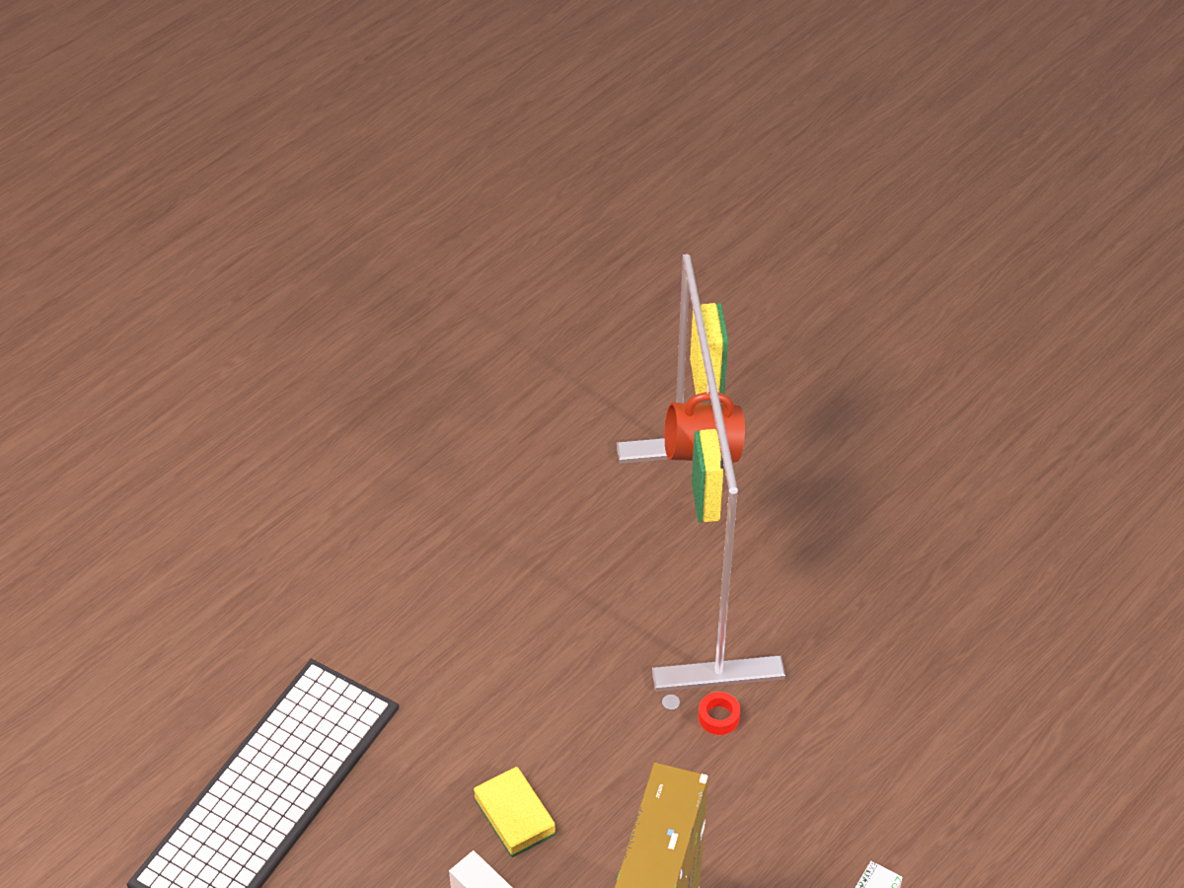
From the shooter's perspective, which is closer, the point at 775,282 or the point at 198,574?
the point at 198,574

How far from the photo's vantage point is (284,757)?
2.487m

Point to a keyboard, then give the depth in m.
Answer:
[270, 785], 2.462 m

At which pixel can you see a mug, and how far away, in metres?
(700, 420), 2.470 metres

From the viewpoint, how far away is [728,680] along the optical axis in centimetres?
256.4

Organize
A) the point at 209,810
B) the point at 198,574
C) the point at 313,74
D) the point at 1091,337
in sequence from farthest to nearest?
the point at 313,74 > the point at 1091,337 > the point at 198,574 > the point at 209,810

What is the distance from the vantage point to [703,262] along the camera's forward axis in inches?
119.62

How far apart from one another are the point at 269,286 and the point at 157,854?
36.21 inches

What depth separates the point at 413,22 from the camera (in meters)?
3.389

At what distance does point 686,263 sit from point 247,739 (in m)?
0.772

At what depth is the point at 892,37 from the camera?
3.365m

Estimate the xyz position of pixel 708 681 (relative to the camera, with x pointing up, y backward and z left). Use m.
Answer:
(-0.289, -2.562, -0.142)

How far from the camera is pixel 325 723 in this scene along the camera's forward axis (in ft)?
8.256

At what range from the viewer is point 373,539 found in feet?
8.911

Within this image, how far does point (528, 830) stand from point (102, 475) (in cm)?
79.4

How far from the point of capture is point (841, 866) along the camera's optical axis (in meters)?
2.412

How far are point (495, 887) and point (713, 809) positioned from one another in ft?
0.937

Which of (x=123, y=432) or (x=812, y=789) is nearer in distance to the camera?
(x=812, y=789)

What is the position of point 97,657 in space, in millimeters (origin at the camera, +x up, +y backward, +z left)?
(-264, -2598, 611)
